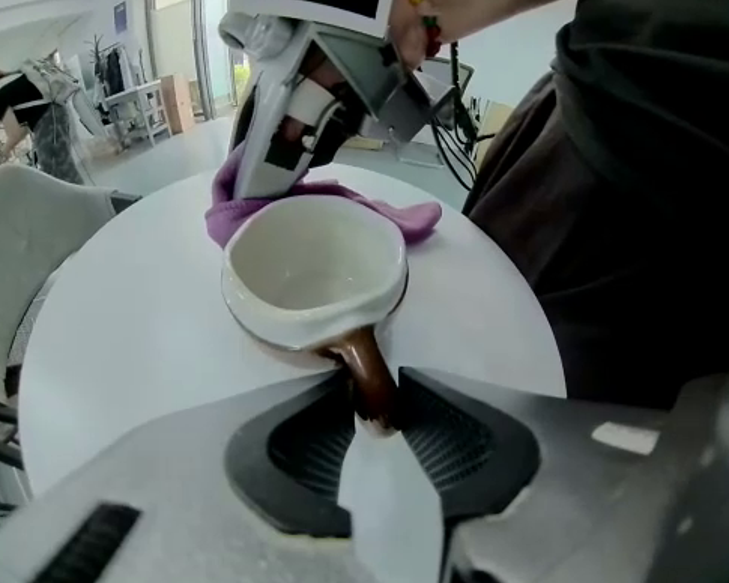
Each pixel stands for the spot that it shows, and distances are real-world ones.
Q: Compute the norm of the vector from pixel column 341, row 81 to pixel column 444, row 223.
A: 20.3 cm
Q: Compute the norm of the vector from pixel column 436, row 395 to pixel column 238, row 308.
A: 9.0 cm
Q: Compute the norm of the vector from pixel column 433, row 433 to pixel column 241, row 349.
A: 12.9 cm
